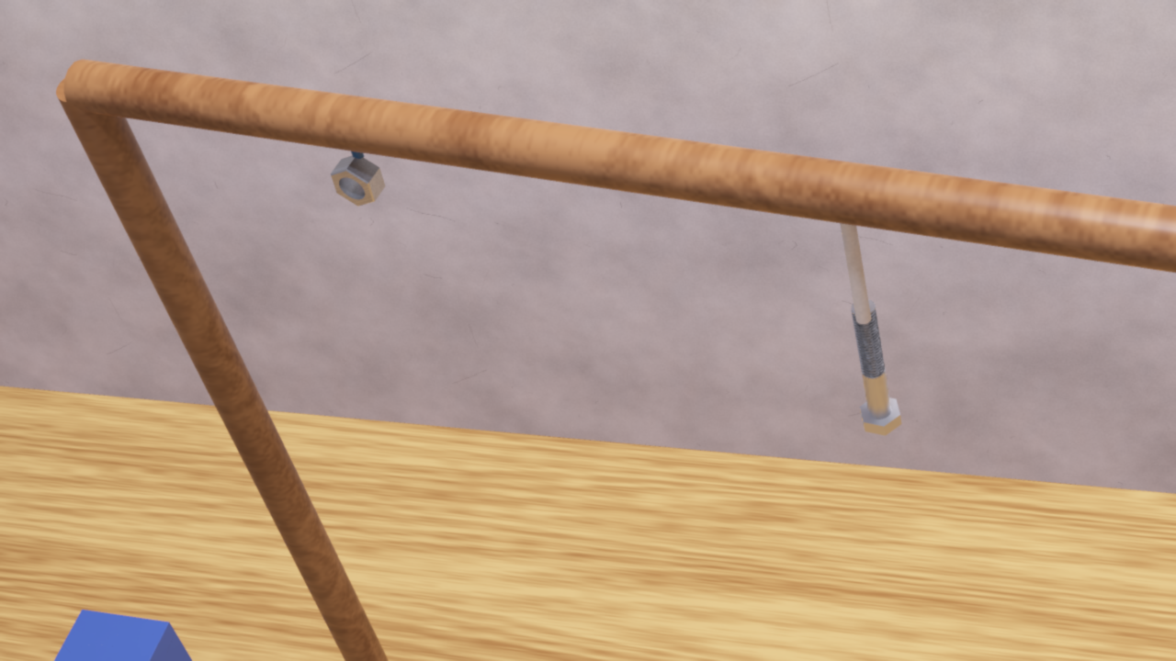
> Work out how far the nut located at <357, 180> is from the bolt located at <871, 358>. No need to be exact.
Roughly 114 mm
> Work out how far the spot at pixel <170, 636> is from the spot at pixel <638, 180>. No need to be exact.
Roughly 481 mm
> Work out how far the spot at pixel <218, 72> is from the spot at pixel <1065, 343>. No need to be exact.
Roughly 451 mm
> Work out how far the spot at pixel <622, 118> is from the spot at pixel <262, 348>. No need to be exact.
Roughly 329 mm
